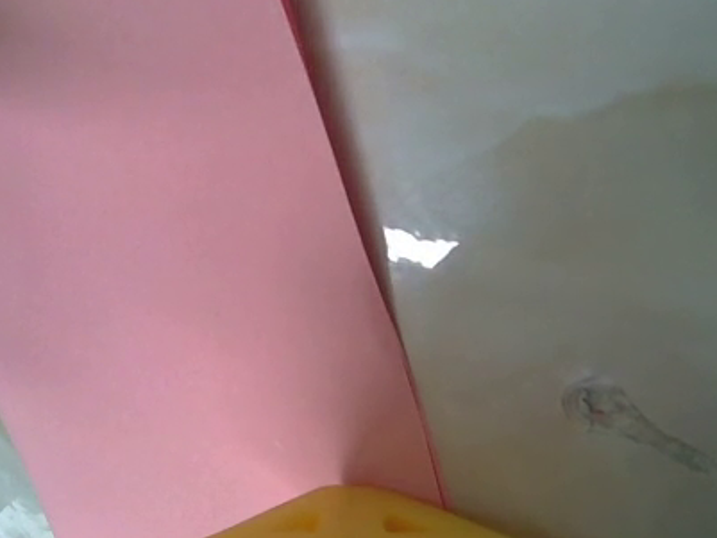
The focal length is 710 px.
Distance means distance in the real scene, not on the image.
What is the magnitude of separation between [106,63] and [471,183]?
45 mm

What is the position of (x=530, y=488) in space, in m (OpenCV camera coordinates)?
(0.018, 0.023, 0.073)

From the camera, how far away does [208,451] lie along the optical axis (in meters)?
0.105

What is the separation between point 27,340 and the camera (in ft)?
0.399

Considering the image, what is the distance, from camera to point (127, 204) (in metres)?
0.088

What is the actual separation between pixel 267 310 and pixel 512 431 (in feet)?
0.102

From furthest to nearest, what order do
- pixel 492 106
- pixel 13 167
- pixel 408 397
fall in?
1. pixel 13 167
2. pixel 408 397
3. pixel 492 106

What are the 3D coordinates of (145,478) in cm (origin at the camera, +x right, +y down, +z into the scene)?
(-3.6, 3.6, 12.0)

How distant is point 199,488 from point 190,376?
0.024 m

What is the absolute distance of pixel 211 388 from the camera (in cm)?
9.7

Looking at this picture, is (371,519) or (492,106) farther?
(371,519)

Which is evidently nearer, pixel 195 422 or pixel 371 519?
pixel 371 519

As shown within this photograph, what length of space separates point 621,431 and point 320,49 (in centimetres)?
4.4

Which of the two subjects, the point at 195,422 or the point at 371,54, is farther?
the point at 195,422

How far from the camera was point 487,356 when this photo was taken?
0.068m

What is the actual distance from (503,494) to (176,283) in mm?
47

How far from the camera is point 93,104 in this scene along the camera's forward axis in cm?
8.3

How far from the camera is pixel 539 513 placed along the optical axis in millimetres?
74

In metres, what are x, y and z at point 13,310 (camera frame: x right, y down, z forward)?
(-0.059, 0.007, 0.119)

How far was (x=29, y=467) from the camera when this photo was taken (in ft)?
0.492

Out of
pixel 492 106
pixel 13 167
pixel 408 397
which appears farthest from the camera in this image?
pixel 13 167

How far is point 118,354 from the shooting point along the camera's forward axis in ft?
0.349
